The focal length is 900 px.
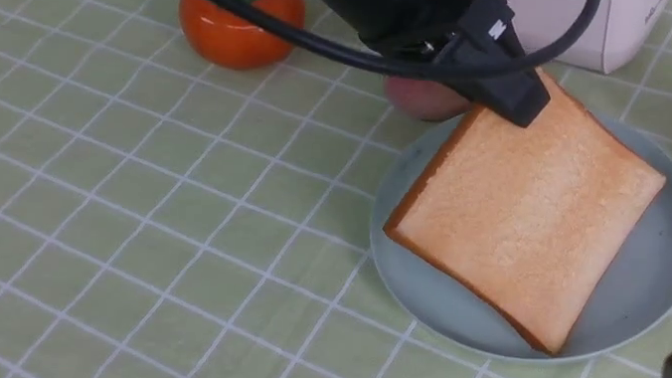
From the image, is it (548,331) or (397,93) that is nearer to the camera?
(548,331)

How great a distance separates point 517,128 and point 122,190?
0.944 ft

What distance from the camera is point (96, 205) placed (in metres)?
0.623

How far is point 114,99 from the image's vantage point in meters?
0.692

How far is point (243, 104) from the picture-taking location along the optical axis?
0.663m

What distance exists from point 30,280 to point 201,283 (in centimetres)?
11.7

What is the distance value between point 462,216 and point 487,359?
0.083m

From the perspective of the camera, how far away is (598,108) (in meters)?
0.594

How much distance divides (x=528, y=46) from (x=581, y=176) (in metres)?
0.142

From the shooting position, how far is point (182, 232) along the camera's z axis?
0.594 meters

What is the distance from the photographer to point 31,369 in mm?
545

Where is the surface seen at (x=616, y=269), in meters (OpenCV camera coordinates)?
(0.161, 0.046, 0.512)

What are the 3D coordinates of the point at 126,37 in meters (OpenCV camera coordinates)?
(-0.169, -0.123, 0.738)

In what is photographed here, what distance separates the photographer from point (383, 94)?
643 millimetres

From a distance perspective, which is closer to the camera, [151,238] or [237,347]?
[237,347]

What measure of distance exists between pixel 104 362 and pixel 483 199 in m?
0.244

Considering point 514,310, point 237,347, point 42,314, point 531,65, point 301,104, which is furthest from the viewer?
point 301,104

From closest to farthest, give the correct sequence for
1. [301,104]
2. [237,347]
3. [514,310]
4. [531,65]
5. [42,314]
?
1. [531,65]
2. [514,310]
3. [237,347]
4. [42,314]
5. [301,104]

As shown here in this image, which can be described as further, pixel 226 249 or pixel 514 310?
pixel 226 249

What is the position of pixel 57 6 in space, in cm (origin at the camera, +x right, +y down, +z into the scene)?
(-23.8, -15.6, 78.2)

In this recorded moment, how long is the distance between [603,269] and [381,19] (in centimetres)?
18.5

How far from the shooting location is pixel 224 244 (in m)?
0.581

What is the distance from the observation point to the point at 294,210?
588 millimetres
